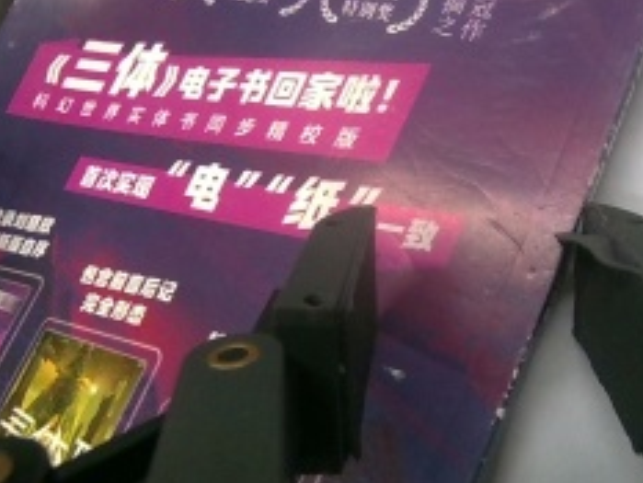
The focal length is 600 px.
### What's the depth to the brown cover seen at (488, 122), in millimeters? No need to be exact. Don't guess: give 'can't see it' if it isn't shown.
can't see it

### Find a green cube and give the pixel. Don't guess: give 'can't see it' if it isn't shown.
can't see it

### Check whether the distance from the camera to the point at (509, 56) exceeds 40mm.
Yes

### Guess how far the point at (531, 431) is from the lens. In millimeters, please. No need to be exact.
Around 106mm

